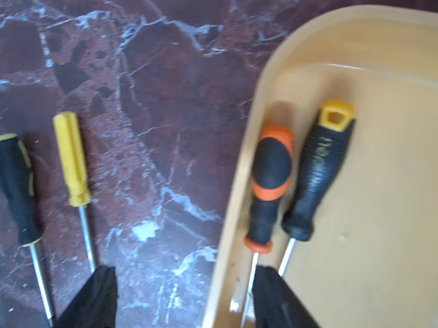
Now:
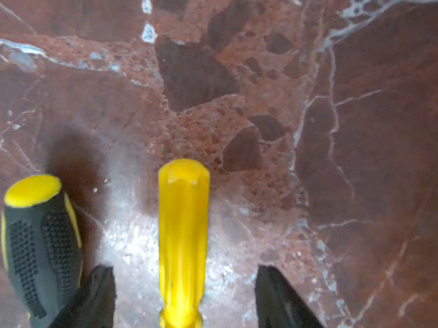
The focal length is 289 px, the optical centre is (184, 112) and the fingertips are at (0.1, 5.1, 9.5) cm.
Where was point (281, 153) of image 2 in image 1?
[113, 102]
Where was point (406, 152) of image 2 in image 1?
[165, 88]
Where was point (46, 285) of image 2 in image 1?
[10, 179]
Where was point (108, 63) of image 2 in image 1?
[35, 79]
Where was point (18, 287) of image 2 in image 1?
out of view
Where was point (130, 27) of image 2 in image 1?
[41, 62]
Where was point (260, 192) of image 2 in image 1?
[108, 124]
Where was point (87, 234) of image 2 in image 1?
[34, 166]
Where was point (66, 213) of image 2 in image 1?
[20, 148]
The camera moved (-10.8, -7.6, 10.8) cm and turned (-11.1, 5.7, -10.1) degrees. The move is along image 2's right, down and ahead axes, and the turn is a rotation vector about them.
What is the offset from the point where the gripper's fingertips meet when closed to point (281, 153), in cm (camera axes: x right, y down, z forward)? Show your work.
In image 1: (113, 102)
Lens distortion: small
With the camera's turn undone = (113, 102) rotated by (11.1, -5.7, 10.1) degrees = (87, 28)
Disparity in x = 87 - 281 = -194 px
Pixels from centre = 87 - 184 = -97 px
Depth = (focal length · move right - pixels from centre · move ahead) / disparity = (289 · (-10.8) - (-97) · 10.8) / (-194) = (-3121.2 - (-1047.6)) / (-194) = -2073.6 / (-194) = 10.7 cm
Right of the camera = (x - centre x) · depth / focal length = (281 - 184) · 10.7 / 289 = 3.6 cm
Down from the camera = (y - centre y) · depth / focal length = (153 - 112) · 10.7 / 289 = 1.5 cm
From the fingertips = (right, down, depth) - fingertips = (3.6, 1.5, 10.7) - (0.1, 5.1, 9.5) = (3.5, -3.6, 1.2) cm
Between the fingers? no
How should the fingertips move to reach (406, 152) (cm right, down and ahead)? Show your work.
In image 1: (165, 88)
Lens distortion: small
With the camera's turn undone = (165, 88) rotated by (11.1, -5.7, 10.1) degrees = (144, 24)
Disparity in x = 144 - 406 = -262 px
Pixels from centre = 144 - 184 = -40 px
Depth = (focal length · move right - pixels from centre · move ahead) / disparity = (289 · (-10.8) - (-40) · 10.8) / (-262) = (-3121.2 - (-432)) / (-262) = -2689.2 / (-262) = 10.3 cm
Right of the camera ≈ 8.0 cm
Down from the camera ≈ 1.3 cm
From the fingertips = (right, down, depth) - fingertips = (8.0, 1.3, 10.3) - (0.1, 5.1, 9.5) = (7.9, -3.8, 0.8) cm
Between the fingers? no
